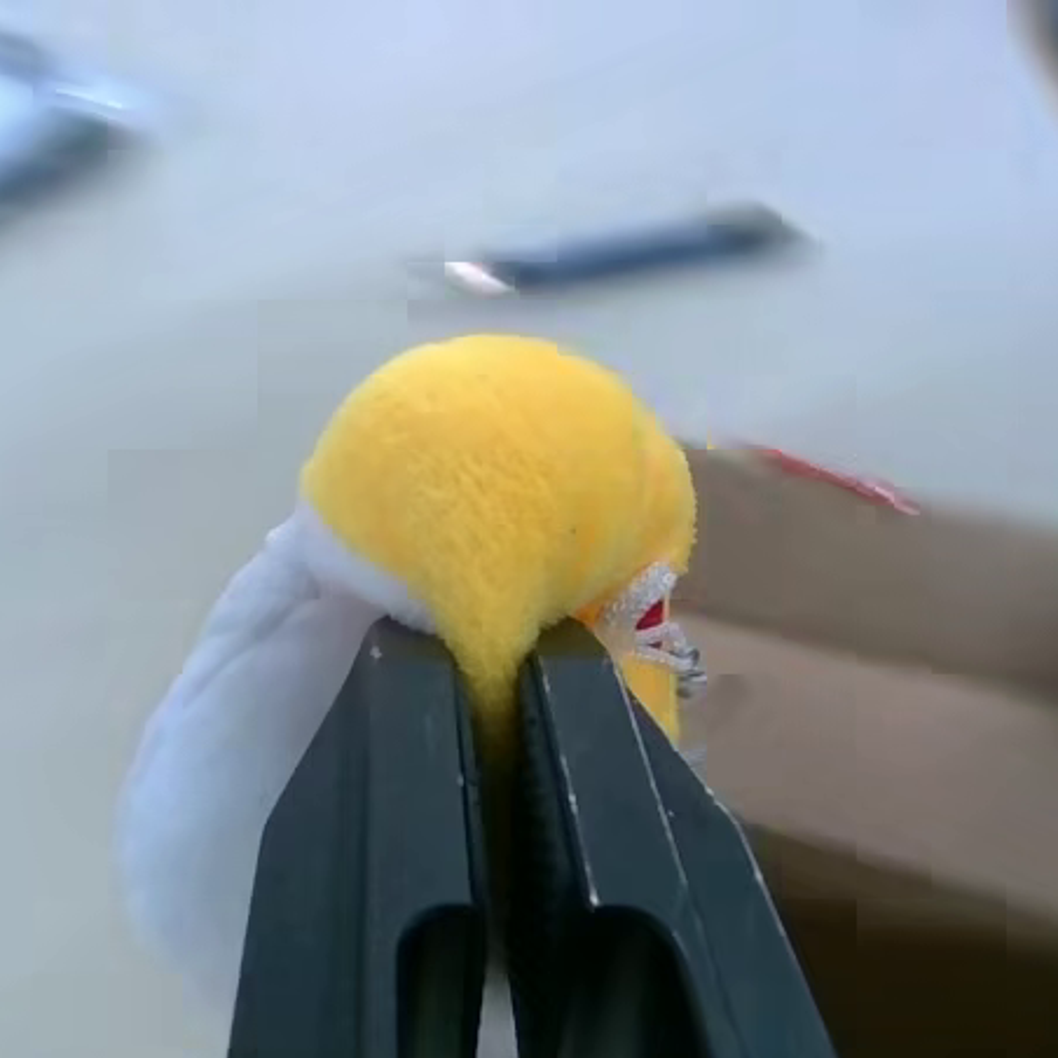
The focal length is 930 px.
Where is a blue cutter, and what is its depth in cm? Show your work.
Position in the image: (621, 251)
Edge pixels: (446, 280), (788, 223)
Span in pixels = √((788 − 446)² + (280 − 223)²) = 347 px
Physical span ≈ 13.7 cm
Distance = focal length × physical span ÷ span in pixels = 930 × 13.7 ÷ 347 = 36.7 cm
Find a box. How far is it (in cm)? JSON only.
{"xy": [925, 677], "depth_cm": 24.0}
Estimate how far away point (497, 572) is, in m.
0.08
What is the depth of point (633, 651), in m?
0.10
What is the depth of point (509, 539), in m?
0.08
